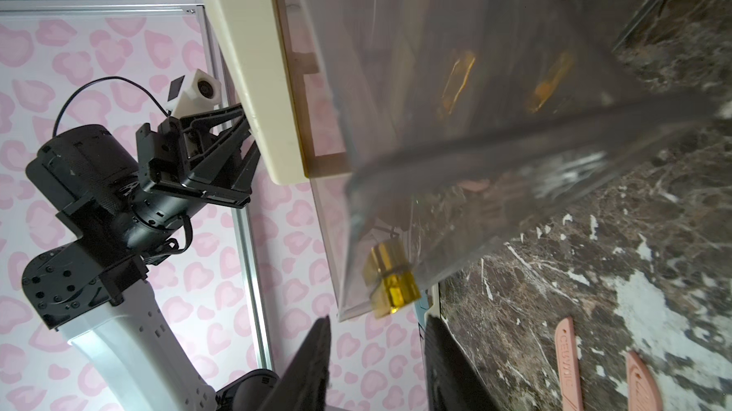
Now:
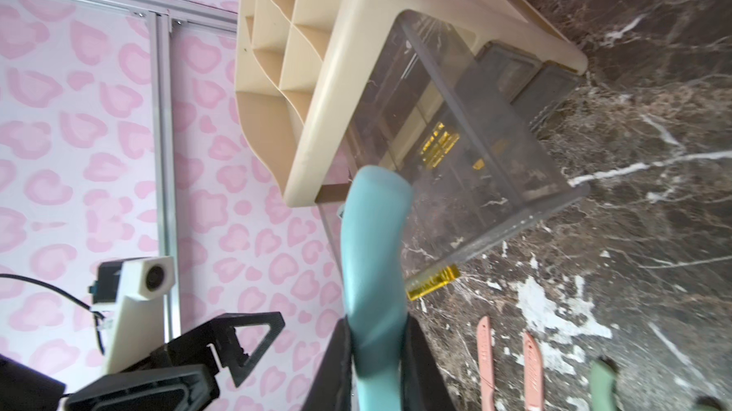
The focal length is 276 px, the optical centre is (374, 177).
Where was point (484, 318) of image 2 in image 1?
[565, 320]
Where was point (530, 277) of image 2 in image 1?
[637, 273]
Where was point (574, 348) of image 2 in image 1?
[727, 398]
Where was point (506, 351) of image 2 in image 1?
[600, 371]
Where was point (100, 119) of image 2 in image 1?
hidden
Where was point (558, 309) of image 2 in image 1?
[693, 330]
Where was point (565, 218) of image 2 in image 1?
[707, 177]
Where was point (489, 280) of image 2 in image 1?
[571, 270]
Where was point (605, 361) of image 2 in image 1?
out of view
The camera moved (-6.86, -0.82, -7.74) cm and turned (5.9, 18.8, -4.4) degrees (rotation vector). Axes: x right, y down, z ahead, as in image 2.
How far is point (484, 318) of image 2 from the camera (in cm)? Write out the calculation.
In image 1: (565, 320)
Lens distortion: small, but non-square pixels can throw off triangulation
Depth by eye ≈ 37.8 cm
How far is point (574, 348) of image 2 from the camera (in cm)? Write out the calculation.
In image 1: (727, 398)
Lens distortion: small, but non-square pixels can throw off triangulation
Depth by eye ≈ 28.8 cm
